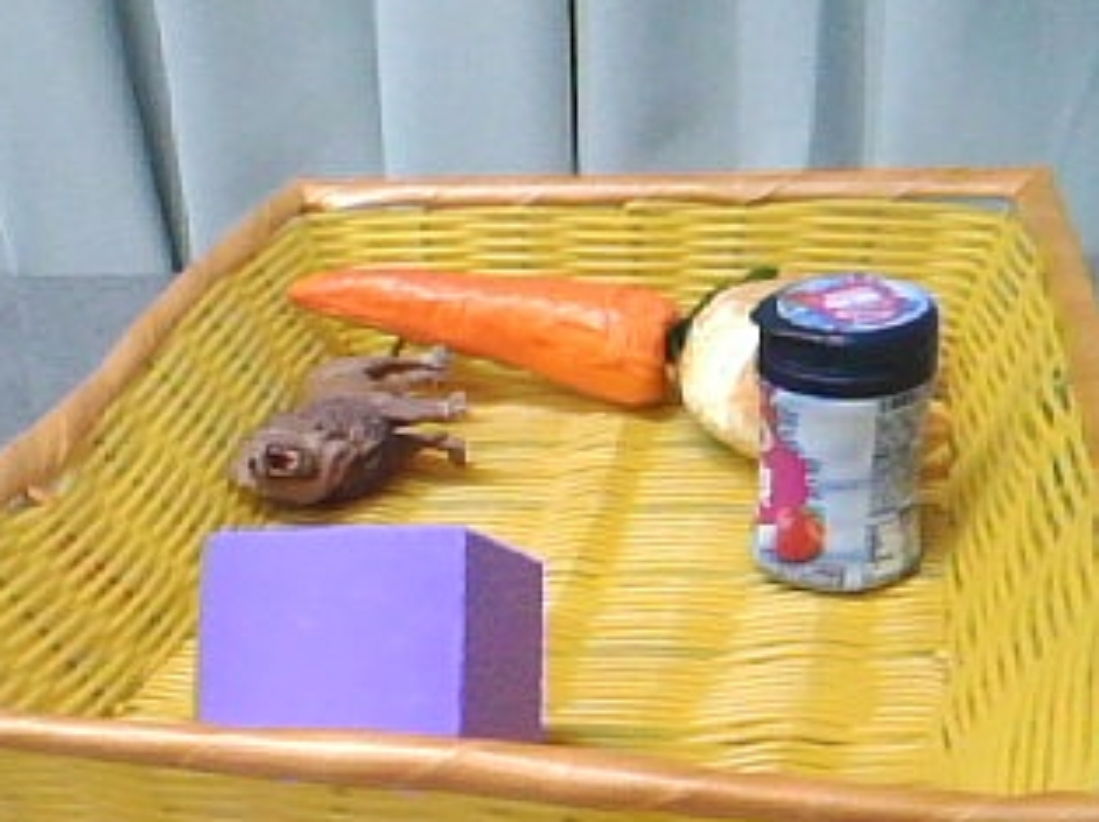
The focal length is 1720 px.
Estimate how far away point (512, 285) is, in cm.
60.6
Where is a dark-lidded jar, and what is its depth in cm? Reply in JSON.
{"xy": [838, 431], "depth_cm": 46.1}
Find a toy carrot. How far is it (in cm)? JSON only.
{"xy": [488, 330], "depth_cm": 60.3}
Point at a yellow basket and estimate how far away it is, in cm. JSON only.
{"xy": [481, 785], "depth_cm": 31.7}
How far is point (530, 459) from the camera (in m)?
0.589
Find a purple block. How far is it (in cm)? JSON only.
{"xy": [365, 631], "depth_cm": 34.7}
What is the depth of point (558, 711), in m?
0.452
